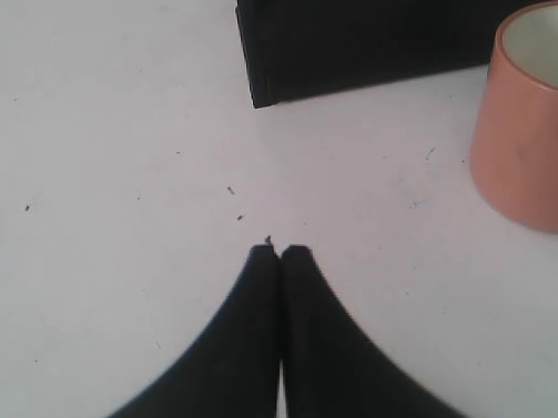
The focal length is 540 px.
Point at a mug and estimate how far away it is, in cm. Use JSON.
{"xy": [555, 120], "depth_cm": 23.0}
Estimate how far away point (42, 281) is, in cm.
29.6
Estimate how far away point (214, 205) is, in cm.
32.3
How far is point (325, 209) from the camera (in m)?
0.31
